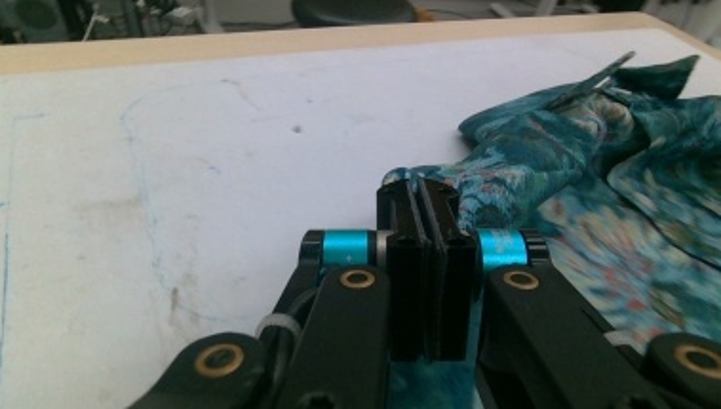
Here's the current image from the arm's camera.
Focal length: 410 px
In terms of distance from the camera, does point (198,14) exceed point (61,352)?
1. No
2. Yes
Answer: 2
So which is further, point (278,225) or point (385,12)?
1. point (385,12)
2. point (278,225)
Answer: 1
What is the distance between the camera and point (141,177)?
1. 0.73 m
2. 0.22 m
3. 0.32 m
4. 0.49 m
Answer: 2
